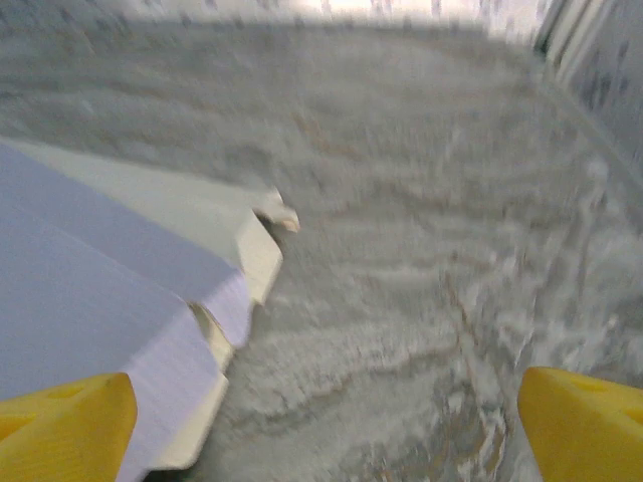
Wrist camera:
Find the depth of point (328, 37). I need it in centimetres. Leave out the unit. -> 37.8
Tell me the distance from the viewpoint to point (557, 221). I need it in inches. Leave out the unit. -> 9.3
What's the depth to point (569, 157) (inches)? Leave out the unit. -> 10.9
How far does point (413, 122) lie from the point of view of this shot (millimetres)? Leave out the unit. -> 294
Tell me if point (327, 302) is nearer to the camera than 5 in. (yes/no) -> No.
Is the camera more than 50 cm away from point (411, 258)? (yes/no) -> No.
